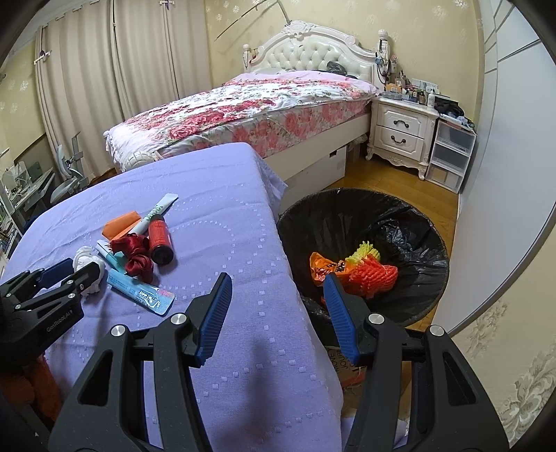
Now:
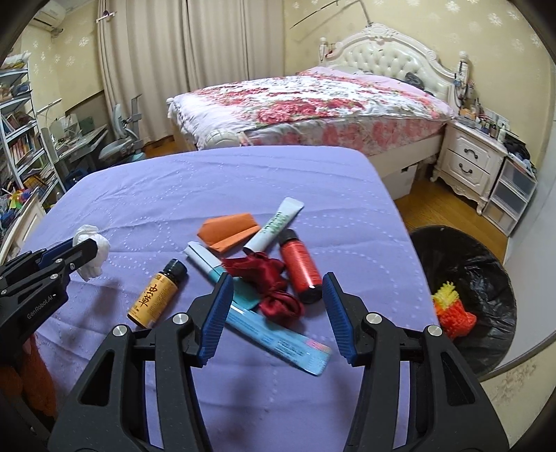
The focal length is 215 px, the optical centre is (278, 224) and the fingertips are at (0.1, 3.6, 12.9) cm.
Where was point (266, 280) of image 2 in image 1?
[129, 248]
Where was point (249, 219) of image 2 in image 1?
[135, 215]
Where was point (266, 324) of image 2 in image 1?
[133, 282]
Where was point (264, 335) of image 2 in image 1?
[130, 289]
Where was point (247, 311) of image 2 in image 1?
[123, 275]
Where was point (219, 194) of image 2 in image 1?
[125, 205]
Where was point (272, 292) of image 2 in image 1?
[133, 255]
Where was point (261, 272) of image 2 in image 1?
[127, 243]
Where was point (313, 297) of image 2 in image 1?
[163, 256]
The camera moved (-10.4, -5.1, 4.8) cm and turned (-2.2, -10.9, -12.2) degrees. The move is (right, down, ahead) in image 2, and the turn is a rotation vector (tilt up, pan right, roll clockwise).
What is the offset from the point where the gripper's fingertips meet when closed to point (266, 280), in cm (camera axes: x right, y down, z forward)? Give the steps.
Same point in image 1: (129, 248)
Lens distortion: too large to triangulate
Depth by eye ≈ 15.3 cm
Right of the camera = (x − centre x) × depth / focal length = (266 − 278) × 15.3 / 215 = -0.9 cm
Down from the camera = (y − centre y) × depth / focal length = (280 − 224) × 15.3 / 215 = 4.0 cm
Offset = (right, down, depth) − fingertips = (-0.9, 4.0, 15.3) − (0.1, 3.6, 12.9) = (-1.0, 0.4, 2.4) cm
Would the fingertips close on that exact spot? no
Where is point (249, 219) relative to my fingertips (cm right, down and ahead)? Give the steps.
Same point in image 1: (135, 215)
Lens distortion: too large to triangulate
Depth by eye ≈ 21.9 cm
Right of the camera = (x − centre x) × depth / focal length = (249 − 278) × 21.9 / 215 = -3.0 cm
Down from the camera = (y − centre y) × depth / focal length = (219 − 224) × 21.9 / 215 = -0.5 cm
Offset = (right, down, depth) − fingertips = (-3.0, -0.5, 21.9) − (0.1, 3.6, 12.9) = (-3.1, -4.1, 9.0) cm
Would the fingertips close on that exact spot? no
